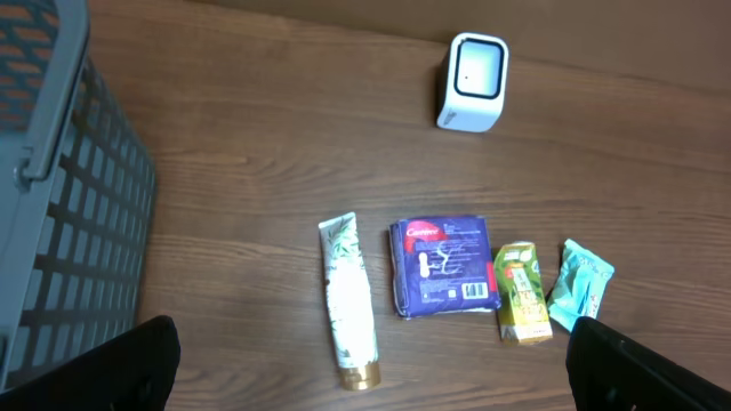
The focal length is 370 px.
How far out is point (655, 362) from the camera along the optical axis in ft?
0.214

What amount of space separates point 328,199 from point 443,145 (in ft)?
0.664

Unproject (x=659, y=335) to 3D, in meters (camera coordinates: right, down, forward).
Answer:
(0.441, 0.194, 0.554)

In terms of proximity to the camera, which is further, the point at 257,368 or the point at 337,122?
the point at 337,122

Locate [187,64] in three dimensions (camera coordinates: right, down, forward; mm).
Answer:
(-271, -215, 555)

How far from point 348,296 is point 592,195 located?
43.6 cm

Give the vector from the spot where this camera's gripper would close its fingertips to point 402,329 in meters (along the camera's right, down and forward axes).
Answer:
(0.048, 0.131, 0.404)

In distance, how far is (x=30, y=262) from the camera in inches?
8.21

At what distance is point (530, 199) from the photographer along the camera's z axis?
582 mm

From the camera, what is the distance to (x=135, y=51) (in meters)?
0.548

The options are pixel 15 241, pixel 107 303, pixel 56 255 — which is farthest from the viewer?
pixel 107 303

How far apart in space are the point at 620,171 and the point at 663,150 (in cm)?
10.6

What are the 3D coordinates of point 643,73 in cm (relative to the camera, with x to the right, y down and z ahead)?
(50.9, -24.6, 67.7)

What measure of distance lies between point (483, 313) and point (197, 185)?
0.437m

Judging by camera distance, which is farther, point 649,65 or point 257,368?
point 649,65

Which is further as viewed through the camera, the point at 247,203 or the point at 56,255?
the point at 247,203

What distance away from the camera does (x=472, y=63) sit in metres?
0.536

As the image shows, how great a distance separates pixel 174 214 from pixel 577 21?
0.667m

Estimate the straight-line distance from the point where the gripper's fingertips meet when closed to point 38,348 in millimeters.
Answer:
268

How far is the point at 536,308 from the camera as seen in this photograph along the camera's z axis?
19.52 inches

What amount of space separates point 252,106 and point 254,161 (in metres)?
0.088

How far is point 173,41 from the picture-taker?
56.2 cm

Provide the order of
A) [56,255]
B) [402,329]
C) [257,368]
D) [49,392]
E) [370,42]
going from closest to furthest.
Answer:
1. [49,392]
2. [56,255]
3. [257,368]
4. [402,329]
5. [370,42]

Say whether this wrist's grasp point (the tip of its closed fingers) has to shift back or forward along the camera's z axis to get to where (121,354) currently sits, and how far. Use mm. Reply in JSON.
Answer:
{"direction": "back", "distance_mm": 20}

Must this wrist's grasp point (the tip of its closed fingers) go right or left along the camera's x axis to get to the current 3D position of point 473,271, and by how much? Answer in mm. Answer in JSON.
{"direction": "right", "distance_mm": 136}

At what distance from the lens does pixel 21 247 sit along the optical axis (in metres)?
0.209

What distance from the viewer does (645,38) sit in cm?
59.7
